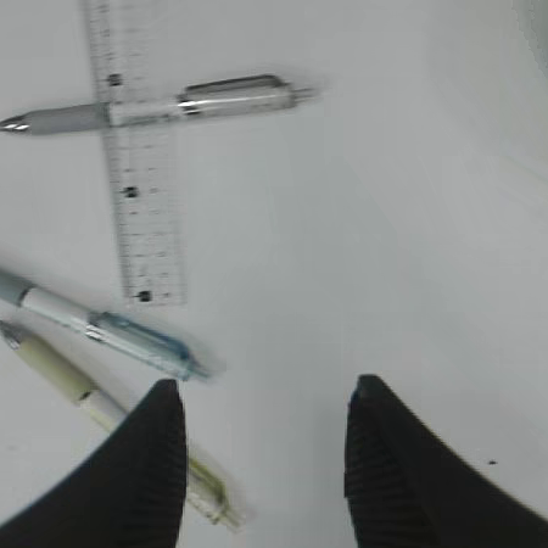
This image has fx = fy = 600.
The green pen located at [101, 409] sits 7.2in from the gripper's fingertips.
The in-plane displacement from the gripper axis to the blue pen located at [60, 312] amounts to 3.6in left and 2.4in down.
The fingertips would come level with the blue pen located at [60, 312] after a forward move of 5.9in.
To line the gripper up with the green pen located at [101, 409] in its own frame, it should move 2.9in left and 4.1in down.
